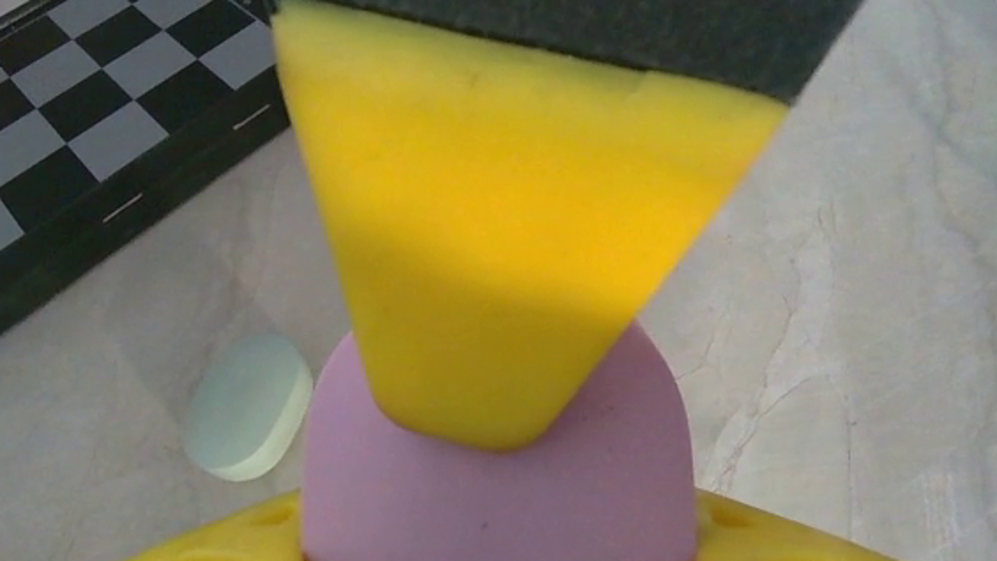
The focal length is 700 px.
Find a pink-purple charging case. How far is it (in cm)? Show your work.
Location: (490, 514)
Edges: (303, 507), (693, 507)
Apparent size = 693 - 303 = 390 px
Real size: about 3.9 cm
Depth = focal length * real size / apparent size = 700 * 3.9 / 390 = 7.0 cm
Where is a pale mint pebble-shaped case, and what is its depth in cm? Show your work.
Location: (250, 409)
Edges: (212, 475), (286, 338)
Apparent size = sqrt((286 - 212)^2 + (475 - 338)^2) = 156 px
Real size: about 6.0 cm
Depth = focal length * real size / apparent size = 700 * 6.0 / 156 = 26.9 cm
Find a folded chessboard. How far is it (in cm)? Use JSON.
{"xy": [64, 107], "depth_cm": 36.7}
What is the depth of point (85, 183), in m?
0.333
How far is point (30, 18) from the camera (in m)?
0.417
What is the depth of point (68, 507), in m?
0.287
